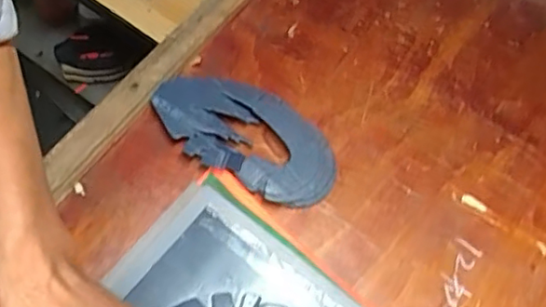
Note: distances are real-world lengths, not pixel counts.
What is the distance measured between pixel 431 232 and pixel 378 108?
12.2 centimetres

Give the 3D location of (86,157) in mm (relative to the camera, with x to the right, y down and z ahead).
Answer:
(-161, 4, 513)

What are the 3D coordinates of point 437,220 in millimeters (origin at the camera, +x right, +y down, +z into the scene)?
(140, 56, 537)

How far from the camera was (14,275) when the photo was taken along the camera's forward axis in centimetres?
34.6

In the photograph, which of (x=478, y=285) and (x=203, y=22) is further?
(x=203, y=22)

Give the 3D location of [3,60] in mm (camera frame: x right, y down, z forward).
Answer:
(-181, -63, 392)

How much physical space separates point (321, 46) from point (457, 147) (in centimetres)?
15.9

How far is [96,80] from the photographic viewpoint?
4.285ft

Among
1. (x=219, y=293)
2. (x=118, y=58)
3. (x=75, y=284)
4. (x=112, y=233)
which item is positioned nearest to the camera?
(x=75, y=284)

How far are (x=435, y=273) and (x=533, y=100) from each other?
0.202 meters

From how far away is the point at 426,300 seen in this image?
0.511 m

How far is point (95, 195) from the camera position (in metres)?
0.511

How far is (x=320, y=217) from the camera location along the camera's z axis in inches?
20.63

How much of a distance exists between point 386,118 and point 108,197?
262mm

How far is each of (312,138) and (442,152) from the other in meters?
0.120

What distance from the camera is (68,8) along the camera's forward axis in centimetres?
126.1

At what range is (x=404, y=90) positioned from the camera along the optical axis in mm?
585

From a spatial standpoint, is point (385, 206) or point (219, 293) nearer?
point (219, 293)

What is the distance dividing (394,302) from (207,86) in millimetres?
243

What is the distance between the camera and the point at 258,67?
58.0cm

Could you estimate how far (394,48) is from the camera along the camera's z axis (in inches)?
23.75

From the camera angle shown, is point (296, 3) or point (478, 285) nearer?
point (478, 285)

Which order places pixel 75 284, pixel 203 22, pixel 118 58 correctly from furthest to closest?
pixel 118 58, pixel 203 22, pixel 75 284
